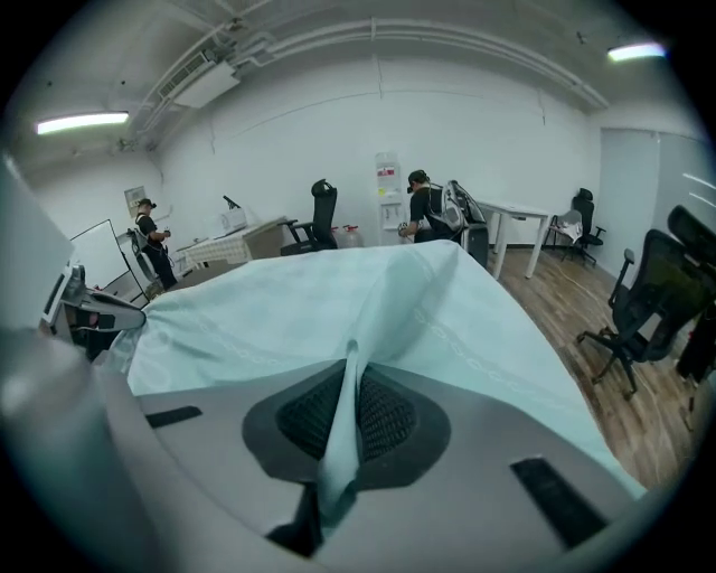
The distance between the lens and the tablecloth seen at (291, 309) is 1.1 feet.
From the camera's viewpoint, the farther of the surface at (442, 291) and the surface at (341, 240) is the surface at (341, 240).
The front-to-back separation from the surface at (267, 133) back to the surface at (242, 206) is 1.8 feet.
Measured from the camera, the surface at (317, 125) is 5.4 feet away.
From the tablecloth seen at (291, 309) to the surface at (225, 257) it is 5.9 feet.
